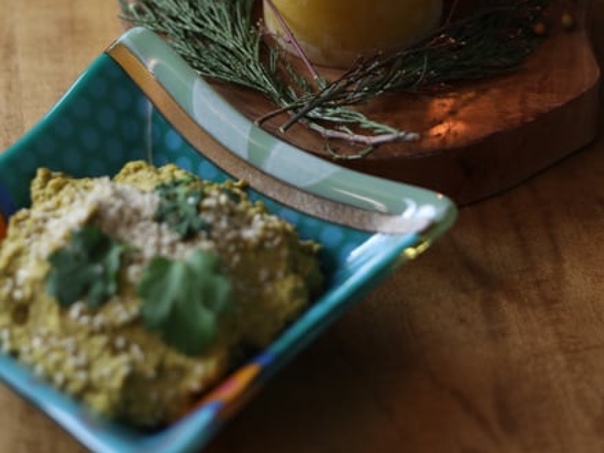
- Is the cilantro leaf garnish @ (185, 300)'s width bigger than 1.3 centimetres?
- Yes.
